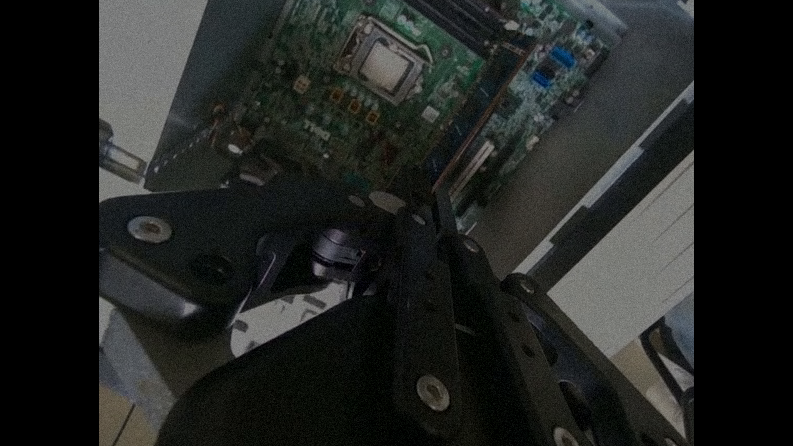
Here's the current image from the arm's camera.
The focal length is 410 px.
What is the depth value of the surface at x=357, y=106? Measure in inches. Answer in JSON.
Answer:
{"answer_in": 14.6}
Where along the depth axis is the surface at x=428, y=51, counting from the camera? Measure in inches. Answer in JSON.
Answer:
{"answer_in": 13.6}
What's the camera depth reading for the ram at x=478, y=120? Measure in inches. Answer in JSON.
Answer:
{"answer_in": 5.8}
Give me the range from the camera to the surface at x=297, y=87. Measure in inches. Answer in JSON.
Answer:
{"answer_in": 14.1}
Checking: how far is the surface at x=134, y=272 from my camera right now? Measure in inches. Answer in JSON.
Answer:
{"answer_in": 2.5}
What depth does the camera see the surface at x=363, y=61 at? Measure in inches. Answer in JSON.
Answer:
{"answer_in": 13.8}
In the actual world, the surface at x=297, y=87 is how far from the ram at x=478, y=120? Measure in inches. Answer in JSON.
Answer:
{"answer_in": 10.0}
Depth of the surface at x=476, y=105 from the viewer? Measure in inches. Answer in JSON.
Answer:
{"answer_in": 6.0}
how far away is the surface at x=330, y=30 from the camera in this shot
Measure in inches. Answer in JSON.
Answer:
{"answer_in": 13.5}
